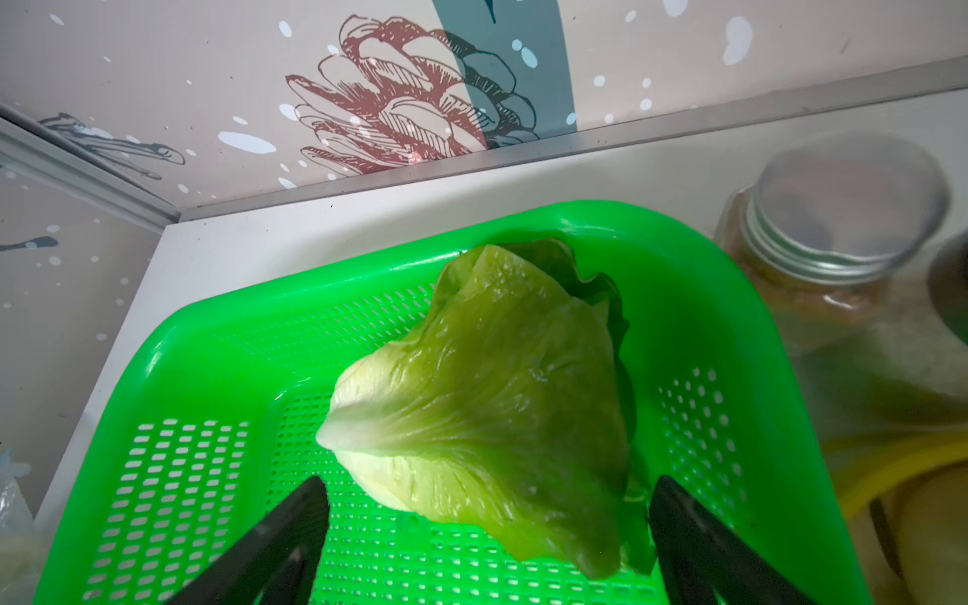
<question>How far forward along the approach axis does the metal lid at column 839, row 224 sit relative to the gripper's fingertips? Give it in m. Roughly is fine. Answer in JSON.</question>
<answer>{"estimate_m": 0.03}</answer>
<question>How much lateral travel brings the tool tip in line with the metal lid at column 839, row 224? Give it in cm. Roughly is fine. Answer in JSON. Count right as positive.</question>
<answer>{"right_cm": 10}</answer>
